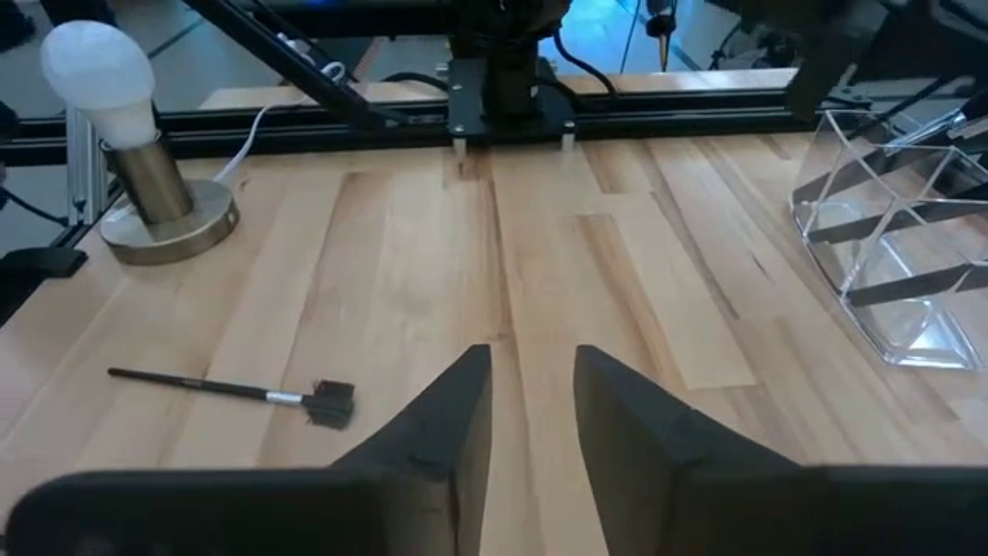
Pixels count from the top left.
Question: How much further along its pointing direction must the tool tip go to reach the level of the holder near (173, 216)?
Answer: Looks like 273 mm.

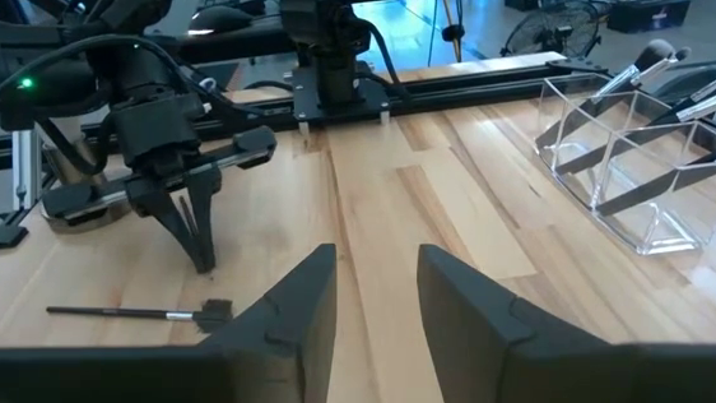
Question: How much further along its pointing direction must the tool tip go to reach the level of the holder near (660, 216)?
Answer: Looks like 216 mm.

